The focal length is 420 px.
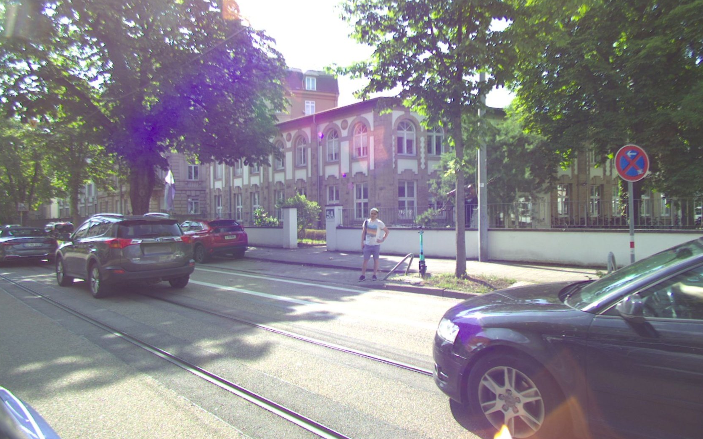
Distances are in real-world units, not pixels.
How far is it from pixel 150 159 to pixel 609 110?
20.9 meters

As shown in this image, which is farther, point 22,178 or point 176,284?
point 22,178

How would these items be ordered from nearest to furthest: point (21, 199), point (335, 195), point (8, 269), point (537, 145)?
point (8, 269), point (537, 145), point (335, 195), point (21, 199)

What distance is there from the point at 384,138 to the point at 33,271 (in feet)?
54.7

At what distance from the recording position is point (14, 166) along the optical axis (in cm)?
3942

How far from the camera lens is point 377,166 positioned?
23.8 metres

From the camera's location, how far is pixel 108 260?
7.99 meters

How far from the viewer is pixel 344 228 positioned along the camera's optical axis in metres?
17.2

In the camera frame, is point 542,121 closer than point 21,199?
Yes

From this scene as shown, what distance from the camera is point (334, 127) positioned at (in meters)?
26.4

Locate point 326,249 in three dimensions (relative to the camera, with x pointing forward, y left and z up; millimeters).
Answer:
(17847, 1023, -1217)

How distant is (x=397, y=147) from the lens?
23886mm

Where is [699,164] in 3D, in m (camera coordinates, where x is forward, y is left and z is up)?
(15.61, -13.31, 2.04)

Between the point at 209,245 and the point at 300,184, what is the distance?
13.7 m

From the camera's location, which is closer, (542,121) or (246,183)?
(542,121)

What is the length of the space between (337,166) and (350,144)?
1.63 metres

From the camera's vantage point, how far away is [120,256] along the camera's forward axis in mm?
7916

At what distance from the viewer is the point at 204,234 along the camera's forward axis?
51.6ft

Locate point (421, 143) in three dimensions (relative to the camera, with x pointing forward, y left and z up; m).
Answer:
(24.42, -4.09, 4.37)

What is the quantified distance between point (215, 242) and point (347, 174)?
38.3ft

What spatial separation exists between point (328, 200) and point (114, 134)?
1229cm

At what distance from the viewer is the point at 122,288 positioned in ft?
27.2

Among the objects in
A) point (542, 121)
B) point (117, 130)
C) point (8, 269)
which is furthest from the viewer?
point (117, 130)
